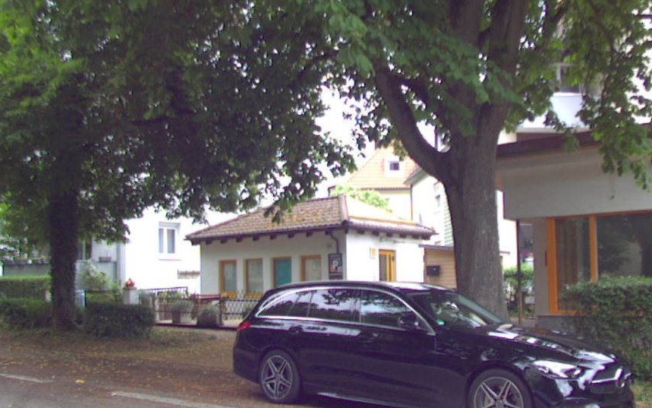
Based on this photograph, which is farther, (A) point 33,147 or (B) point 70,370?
(A) point 33,147

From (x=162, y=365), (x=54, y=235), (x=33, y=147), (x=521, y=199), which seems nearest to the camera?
(x=162, y=365)

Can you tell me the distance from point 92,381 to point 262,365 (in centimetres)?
312

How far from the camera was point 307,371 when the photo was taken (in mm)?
8437

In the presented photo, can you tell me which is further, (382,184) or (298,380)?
(382,184)

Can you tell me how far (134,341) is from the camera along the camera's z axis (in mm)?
15538

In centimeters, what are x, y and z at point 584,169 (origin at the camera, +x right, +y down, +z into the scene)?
(506, -64, 1499)

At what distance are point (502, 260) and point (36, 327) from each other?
12.0 metres

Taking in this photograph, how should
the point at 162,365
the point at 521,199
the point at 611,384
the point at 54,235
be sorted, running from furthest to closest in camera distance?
the point at 54,235 → the point at 521,199 → the point at 162,365 → the point at 611,384

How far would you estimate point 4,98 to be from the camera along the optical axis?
12562 mm

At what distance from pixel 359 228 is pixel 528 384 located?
1462 centimetres

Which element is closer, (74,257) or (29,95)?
(29,95)

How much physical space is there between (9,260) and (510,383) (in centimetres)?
2745

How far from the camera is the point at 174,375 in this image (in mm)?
11569

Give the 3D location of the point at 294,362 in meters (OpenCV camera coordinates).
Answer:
(-0.36, 1.77, 8.60)

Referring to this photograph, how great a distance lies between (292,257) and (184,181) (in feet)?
20.0

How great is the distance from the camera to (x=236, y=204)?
60.4ft

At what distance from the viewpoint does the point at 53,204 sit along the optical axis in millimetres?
17150

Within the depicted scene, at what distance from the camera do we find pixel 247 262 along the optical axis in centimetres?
2396

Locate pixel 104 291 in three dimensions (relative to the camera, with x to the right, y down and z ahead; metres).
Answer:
(-7.96, 3.05, 26.95)

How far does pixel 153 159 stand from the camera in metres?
19.7

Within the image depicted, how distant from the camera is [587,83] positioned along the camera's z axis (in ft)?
35.8

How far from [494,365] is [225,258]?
17960 millimetres
